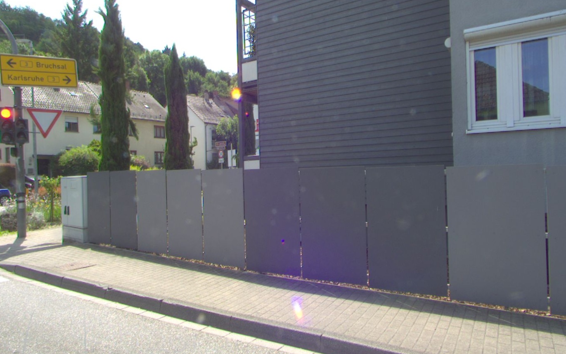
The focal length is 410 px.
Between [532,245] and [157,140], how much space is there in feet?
143

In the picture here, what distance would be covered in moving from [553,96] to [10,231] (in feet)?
40.9

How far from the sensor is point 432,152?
7.68 metres

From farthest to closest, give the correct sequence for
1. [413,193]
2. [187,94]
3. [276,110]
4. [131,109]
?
[187,94], [131,109], [276,110], [413,193]

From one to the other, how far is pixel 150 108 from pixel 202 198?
42.3m

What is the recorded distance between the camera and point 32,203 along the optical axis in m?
13.4

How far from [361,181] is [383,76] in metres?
3.78

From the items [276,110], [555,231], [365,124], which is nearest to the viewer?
[555,231]

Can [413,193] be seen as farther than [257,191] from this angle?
No

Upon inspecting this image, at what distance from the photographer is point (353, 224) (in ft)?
16.6

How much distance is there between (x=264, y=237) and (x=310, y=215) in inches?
30.6

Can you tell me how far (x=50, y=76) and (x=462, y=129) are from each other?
31.7ft

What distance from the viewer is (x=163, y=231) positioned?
6.87 metres

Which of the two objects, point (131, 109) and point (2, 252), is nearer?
point (2, 252)

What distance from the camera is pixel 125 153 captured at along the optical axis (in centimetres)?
976

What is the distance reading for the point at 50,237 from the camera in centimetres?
964

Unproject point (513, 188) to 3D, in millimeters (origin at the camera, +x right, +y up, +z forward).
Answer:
(2336, -114, 4262)

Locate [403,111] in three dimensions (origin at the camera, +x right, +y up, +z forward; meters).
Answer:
(2.30, 1.20, 7.89)

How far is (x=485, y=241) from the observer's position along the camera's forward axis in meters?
4.36

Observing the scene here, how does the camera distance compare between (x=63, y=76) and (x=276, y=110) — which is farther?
(x=63, y=76)

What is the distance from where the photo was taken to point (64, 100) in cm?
3683

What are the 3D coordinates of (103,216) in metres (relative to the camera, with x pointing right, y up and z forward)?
(-3.62, -0.76, 7.96)

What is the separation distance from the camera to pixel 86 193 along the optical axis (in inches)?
331
